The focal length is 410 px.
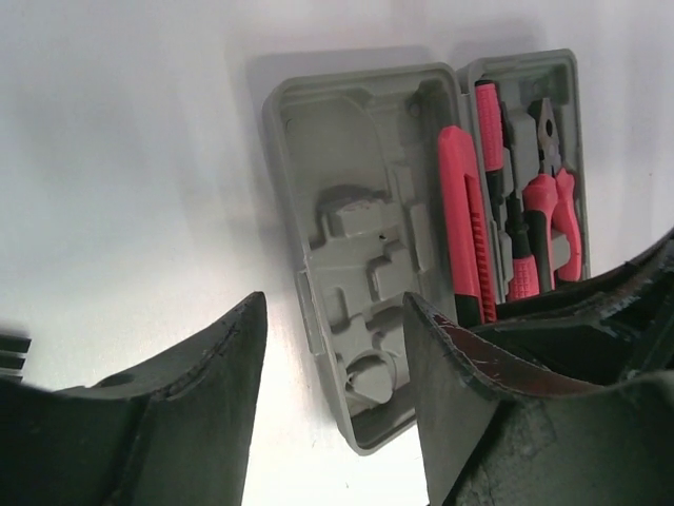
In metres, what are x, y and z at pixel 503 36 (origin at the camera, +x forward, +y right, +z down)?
(0.290, 0.117, -0.155)

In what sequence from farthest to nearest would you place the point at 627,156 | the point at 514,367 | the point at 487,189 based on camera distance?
the point at 627,156, the point at 487,189, the point at 514,367

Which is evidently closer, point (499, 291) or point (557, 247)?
point (499, 291)

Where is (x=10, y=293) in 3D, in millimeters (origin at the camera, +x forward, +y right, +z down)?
(156, -127, 15)

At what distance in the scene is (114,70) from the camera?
0.546 ft

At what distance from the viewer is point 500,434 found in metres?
0.06

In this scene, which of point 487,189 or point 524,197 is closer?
point 487,189

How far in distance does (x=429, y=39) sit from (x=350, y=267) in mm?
152

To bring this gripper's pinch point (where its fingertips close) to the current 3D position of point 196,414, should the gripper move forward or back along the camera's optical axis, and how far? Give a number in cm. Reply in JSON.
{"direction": "back", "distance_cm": 7.3}

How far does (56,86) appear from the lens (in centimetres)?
15.7

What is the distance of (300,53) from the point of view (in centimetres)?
20.9

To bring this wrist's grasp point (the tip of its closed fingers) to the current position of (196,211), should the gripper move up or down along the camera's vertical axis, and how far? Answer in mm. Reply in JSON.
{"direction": "up", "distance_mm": 38}

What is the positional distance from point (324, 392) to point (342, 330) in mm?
40

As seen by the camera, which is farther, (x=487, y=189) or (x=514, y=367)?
(x=487, y=189)

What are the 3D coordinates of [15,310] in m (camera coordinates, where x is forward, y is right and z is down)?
(0.157, -0.126, 0.022)

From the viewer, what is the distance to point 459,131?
0.21m

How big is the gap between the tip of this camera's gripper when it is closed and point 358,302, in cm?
8.6

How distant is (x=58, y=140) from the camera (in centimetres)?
15.9

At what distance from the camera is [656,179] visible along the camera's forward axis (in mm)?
446

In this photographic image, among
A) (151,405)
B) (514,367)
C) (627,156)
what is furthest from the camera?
(627,156)

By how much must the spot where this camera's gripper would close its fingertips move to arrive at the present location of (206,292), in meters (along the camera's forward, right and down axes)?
(0.047, -0.062, 0.000)

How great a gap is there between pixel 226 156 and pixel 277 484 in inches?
7.06

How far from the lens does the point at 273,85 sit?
0.20 meters

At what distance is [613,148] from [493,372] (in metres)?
0.41

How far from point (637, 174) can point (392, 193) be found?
0.33 metres

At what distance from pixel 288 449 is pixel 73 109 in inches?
7.73

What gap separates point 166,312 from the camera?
0.19m
